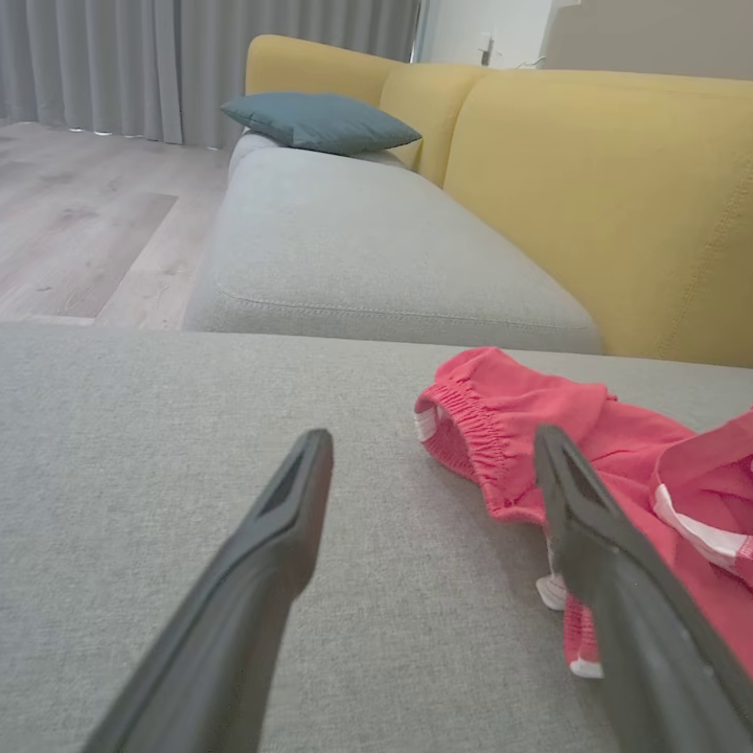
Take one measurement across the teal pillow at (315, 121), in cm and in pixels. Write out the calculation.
Physical size ≈ 65.5 cm
Endpoints: (222, 106), (420, 138)
Size in pixels = √((420 - 222)² + (138 - 106)²) = 201 px
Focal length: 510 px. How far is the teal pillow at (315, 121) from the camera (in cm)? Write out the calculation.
Depth = focal length × physical size / size in pixels = 510 × 65.5 / 201 = 166.2 cm
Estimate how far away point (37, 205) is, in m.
1.697
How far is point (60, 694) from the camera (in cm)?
16.7
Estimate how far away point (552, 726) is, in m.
0.191
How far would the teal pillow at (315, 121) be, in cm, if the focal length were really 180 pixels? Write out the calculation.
Depth = focal length × physical size / size in pixels = 180 × 65.5 / 201 = 58.7 cm
